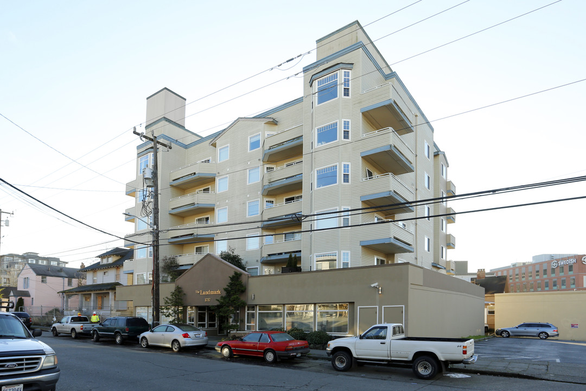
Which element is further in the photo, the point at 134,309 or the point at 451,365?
the point at 134,309

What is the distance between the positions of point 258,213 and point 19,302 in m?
40.4

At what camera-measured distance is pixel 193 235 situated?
140 ft

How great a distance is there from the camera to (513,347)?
28766 mm

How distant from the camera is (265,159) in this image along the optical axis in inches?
1471

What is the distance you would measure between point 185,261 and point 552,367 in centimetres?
3177

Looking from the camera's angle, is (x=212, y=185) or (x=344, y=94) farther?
(x=212, y=185)

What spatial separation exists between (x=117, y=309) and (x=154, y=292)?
66.9 feet

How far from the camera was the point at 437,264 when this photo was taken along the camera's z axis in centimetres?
4178

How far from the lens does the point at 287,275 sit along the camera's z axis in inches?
1069

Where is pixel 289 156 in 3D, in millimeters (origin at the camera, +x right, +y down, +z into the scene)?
(-287, -3206, 36906)

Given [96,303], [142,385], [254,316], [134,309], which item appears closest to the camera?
[142,385]

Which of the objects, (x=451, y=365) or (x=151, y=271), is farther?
(x=151, y=271)

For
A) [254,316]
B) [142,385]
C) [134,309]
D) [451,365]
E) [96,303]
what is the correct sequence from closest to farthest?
[142,385] → [451,365] → [254,316] → [134,309] → [96,303]

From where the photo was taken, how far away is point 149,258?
44750mm

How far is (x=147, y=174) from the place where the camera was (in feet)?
89.9

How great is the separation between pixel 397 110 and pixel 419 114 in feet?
34.7

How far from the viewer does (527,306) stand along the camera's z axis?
43500 millimetres

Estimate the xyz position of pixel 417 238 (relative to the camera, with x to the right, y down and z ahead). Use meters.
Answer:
(10.23, 3.50, 37.19)

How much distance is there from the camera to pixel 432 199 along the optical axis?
1720 cm

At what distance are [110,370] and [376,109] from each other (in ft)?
71.6

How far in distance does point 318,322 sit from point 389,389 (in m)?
12.4

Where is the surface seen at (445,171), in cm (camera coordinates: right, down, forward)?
(1616, -251, 4809)
